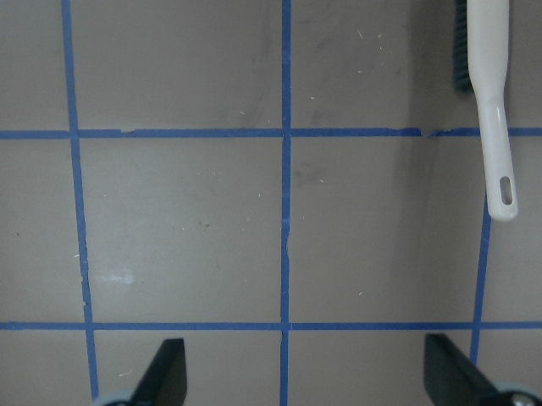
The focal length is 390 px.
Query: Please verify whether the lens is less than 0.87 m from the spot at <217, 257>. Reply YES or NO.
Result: YES.
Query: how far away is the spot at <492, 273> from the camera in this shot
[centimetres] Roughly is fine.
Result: It's about 48 cm away.
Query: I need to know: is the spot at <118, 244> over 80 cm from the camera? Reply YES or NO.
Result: NO.
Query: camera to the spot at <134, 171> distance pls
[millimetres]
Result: Close to 458 mm.
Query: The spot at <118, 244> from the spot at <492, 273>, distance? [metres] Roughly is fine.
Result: Close to 0.45 m.
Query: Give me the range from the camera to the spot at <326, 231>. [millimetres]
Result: Depth: 468 mm.
